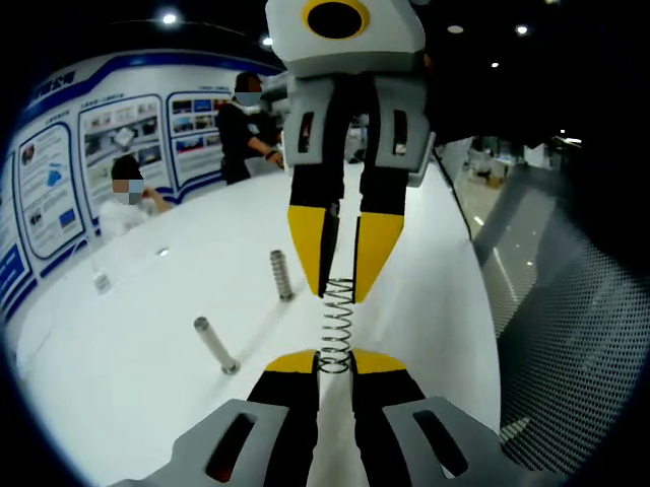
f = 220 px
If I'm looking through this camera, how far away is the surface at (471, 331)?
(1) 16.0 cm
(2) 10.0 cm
(1) 16.0 cm
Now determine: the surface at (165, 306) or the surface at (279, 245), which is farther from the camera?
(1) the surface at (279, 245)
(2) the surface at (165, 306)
(1) the surface at (279, 245)
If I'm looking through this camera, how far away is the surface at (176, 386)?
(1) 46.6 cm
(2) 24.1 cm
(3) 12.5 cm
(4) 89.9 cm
(3) 12.5 cm
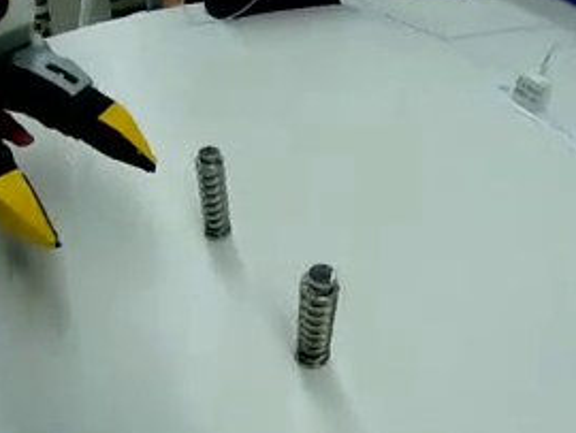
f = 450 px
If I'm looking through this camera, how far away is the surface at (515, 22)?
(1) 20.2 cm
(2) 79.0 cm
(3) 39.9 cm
(2) 79.0 cm
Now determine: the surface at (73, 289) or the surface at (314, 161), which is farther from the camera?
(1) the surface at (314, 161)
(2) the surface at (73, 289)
(1) the surface at (314, 161)
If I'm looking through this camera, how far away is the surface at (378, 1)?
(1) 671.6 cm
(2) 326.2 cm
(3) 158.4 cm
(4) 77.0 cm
(4) 77.0 cm
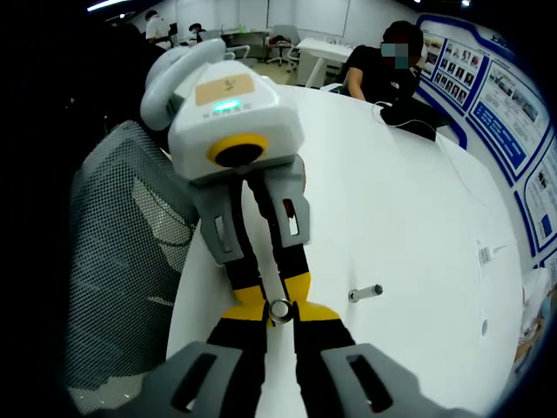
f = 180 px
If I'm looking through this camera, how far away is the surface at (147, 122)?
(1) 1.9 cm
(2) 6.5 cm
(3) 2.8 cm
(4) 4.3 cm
(2) 6.5 cm
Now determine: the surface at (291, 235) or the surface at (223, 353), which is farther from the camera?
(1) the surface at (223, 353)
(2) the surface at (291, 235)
(2) the surface at (291, 235)
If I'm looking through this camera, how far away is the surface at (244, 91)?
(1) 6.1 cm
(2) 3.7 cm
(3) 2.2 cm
(1) 6.1 cm
